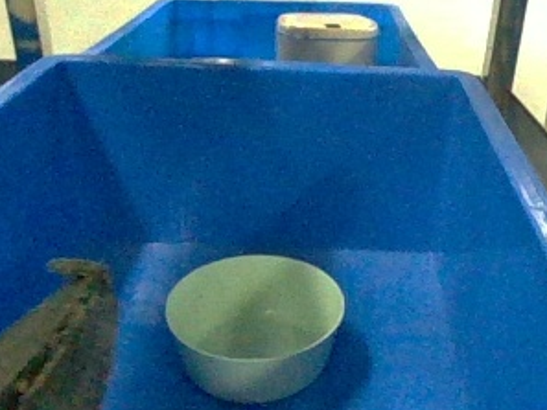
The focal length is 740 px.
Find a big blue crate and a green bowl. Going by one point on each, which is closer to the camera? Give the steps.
Big blue crate: pixel (523, 278), depth ≈ 38.2 cm
Green bowl: pixel (253, 322), depth ≈ 54.4 cm
Compare the depths: 38.2 < 54.4
Closer to the camera: big blue crate
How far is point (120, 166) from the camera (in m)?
0.620
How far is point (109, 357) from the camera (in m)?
0.088
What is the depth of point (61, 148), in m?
0.579
